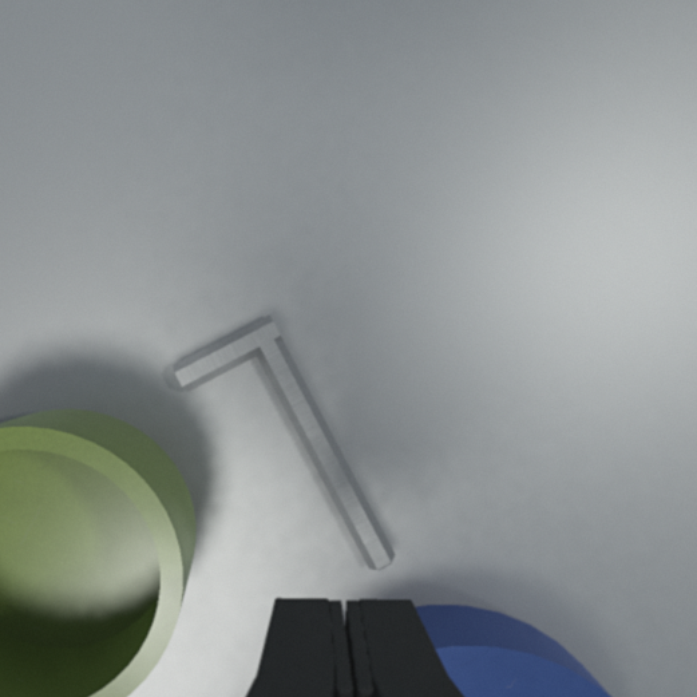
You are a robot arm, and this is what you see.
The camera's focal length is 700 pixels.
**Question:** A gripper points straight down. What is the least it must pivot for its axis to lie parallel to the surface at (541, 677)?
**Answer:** 90 deg

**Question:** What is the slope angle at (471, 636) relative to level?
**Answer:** 90 deg

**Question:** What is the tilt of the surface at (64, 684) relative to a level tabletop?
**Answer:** 90 deg

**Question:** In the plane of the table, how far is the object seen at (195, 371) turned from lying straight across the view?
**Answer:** 63 deg

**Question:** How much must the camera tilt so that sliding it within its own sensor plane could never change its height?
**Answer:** 7 deg

